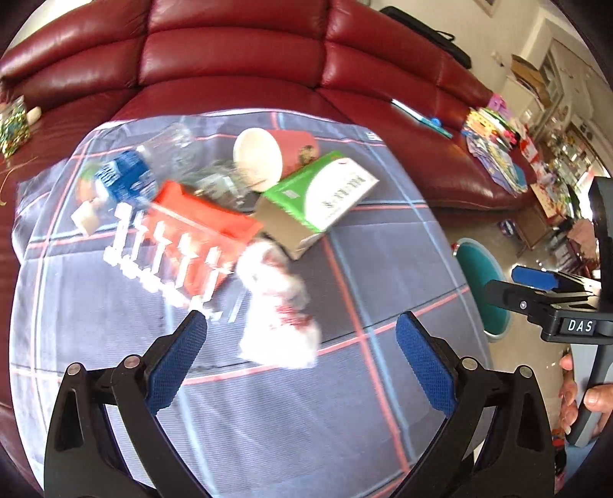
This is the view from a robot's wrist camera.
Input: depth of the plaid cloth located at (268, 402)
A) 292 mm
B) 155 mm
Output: B
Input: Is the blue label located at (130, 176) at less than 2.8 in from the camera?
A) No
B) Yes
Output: A
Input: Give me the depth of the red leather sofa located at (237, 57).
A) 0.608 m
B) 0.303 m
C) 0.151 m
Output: A
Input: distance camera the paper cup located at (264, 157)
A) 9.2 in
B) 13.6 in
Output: A
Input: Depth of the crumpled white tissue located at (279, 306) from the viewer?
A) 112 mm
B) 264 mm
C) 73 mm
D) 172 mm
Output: D
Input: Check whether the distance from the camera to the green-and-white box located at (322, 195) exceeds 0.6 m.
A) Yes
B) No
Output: B
